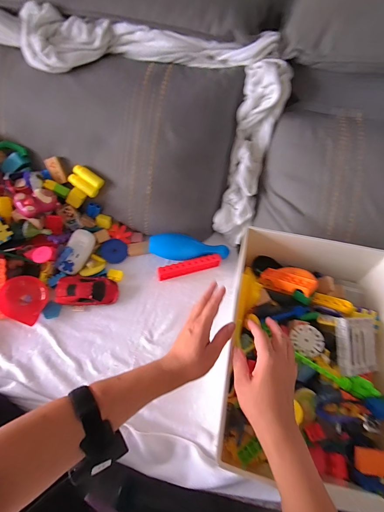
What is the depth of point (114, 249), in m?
0.69
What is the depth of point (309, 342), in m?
0.47
